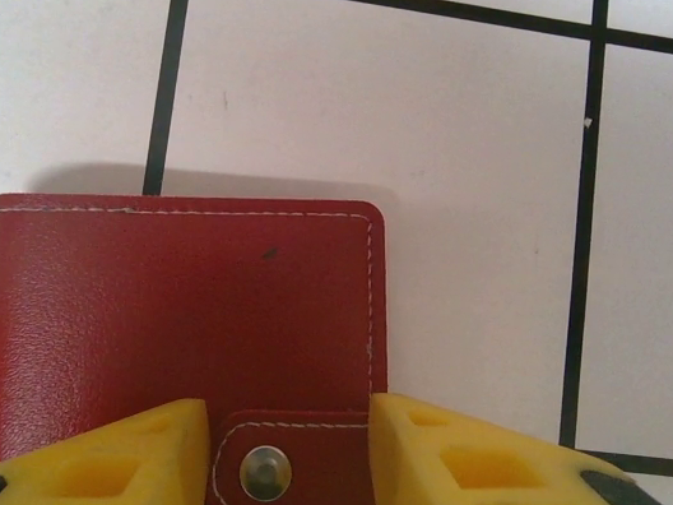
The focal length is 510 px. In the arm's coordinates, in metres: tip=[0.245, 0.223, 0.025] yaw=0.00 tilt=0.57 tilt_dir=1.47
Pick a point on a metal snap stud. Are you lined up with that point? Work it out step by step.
Metal snap stud: at (267, 466)
Where the gripper would land: (287, 424)
Gap right in the picture ≈ -0.004 m
Gap up in the picture ≈ -0.007 m
Picture right, in the arm's axes = (cos(yaw), sin(yaw)) = (cos(0.00), sin(0.00)) = (1.000, 0.000)
Picture up, in the arm's axes = (-sin(yaw), cos(yaw)) = (0.000, 1.000)
Move = gap right · picture right + gap up · picture up = -0.004 · (1.000, 0.000) + (-0.007) · (0.000, 1.000) = (-0.004, -0.007) m
Goal = tip + move = (0.245, 0.223) + (-0.004, -0.007) = (0.241, 0.216) m
Length of the move = √((-0.004)² + (-0.007)²) = 0.008 m
Lined up (within 0.02 m)? 0.008 < 0.02, so yes
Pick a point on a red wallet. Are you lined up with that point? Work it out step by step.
Red wallet: at (133, 304)
Where the gripper would land: (287, 424)
Gap right in the picture ≈ -0.028 m
Gap up in the picture ≈ 0.023 m
Picture right, in the arm's axes = (cos(yaw), sin(yaw)) = (cos(0.00), sin(0.00)) = (1.000, 0.000)
Picture up, in the arm's axes = (-sin(yaw), cos(yaw)) = (0.000, 1.000)
Move = gap right · picture right + gap up · picture up = -0.028 · (1.000, 0.000) + 0.023 · (0.000, 1.000) = (-0.028, 0.023) m
Goal = tip + move = (0.245, 0.223) + (-0.028, 0.023) = (0.217, 0.246) m
Length of the move = √((-0.028)² + 0.023²) = 0.036 m
Lined up (within 0.02 m)? 0.036 ≥ 0.02, so no
